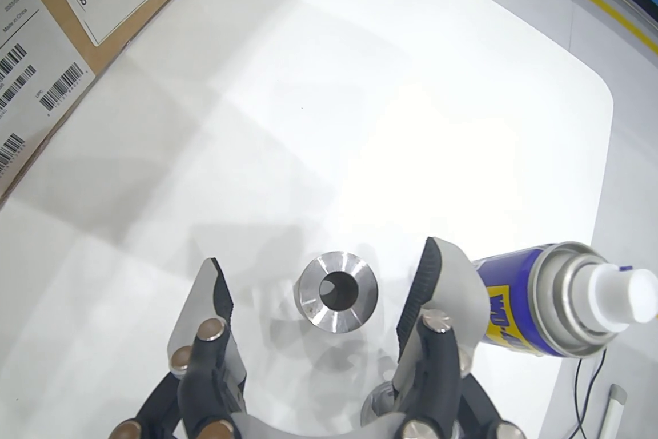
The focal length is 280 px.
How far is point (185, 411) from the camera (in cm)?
6.4
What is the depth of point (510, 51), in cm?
23.6
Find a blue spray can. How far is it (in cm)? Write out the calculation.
Location: (544, 306)
Endpoints: (563, 242), (578, 358)
Span in the image = √((578 − 563)² + (358 − 242)²) = 117 px
Real span ≈ 4.3 cm
Depth = focal length × real span ÷ span in the image = 280 × 4.3 ÷ 117 = 10.3 cm
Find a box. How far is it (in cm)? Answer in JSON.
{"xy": [60, 54], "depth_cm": 14.0}
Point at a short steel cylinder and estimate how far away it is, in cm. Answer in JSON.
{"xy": [335, 292], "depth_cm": 13.5}
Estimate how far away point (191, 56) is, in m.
0.19
